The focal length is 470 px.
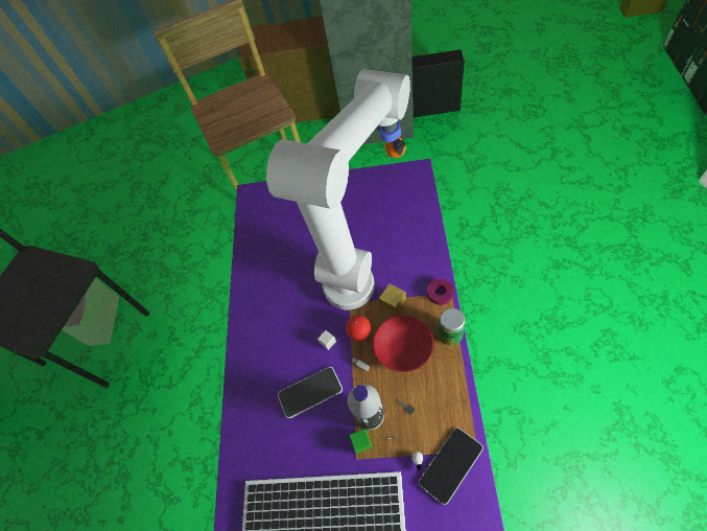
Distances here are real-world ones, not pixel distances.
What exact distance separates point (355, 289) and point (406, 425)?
35.0 cm

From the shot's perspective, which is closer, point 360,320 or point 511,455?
point 360,320

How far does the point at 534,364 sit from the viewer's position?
202.3 cm

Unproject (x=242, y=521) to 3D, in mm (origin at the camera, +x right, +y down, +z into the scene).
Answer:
(-246, 567, 1037)

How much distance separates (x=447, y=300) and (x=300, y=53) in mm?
1878

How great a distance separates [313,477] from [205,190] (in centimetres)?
208.7

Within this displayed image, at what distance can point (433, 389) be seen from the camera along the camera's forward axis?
114.4 cm

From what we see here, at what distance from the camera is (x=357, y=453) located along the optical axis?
108.5 centimetres

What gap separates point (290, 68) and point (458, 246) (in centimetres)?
133.9

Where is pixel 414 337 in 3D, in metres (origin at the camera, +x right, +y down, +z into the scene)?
(0.156, 0.184, 1.214)

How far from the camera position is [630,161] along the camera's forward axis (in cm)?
250.4

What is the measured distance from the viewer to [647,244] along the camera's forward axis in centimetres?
224.7

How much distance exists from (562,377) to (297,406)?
51.80 inches

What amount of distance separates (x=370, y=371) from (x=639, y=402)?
4.428 feet

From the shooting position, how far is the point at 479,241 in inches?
93.27

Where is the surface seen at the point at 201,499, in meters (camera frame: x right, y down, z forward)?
(-0.623, 0.954, 1.914)

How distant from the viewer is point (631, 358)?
1.985m

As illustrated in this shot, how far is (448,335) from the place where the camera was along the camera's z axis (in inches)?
44.70

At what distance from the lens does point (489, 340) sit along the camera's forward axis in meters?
2.103
